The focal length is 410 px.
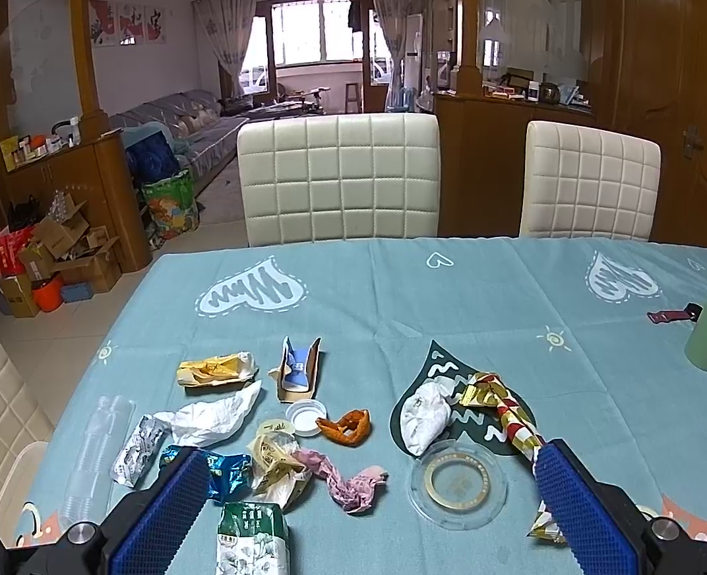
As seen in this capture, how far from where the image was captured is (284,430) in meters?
0.357

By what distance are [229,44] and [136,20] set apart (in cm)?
199.0

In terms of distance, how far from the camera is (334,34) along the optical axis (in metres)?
5.148

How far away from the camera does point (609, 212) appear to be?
0.828 m

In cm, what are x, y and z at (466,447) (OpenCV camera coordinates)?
(10.6, 14.8, 34.8)

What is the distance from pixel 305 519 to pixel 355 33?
6.255 metres

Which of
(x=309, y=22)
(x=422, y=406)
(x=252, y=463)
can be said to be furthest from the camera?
(x=309, y=22)

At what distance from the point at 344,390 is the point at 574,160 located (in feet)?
2.416

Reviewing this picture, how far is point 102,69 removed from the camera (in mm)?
2845

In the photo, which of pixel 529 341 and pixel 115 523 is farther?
pixel 529 341

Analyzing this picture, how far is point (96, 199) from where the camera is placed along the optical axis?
78.96 inches

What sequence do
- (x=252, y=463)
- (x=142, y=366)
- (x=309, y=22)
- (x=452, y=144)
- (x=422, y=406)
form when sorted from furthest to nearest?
(x=309, y=22), (x=452, y=144), (x=142, y=366), (x=422, y=406), (x=252, y=463)

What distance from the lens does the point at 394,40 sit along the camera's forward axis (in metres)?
5.028

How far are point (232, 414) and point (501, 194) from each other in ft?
6.604

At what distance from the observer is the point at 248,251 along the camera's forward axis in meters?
0.700

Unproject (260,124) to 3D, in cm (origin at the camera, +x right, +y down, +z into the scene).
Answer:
(-18.4, -32.3, 74.1)

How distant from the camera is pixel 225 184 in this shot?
3.558 m

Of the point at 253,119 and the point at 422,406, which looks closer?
the point at 422,406

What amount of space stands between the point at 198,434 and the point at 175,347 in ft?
0.568

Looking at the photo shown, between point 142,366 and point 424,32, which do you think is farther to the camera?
point 424,32

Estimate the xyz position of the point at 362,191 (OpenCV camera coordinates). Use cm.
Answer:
(1.7, -19.2, 79.1)

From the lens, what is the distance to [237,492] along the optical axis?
0.314m

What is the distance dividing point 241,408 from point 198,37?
6320 mm
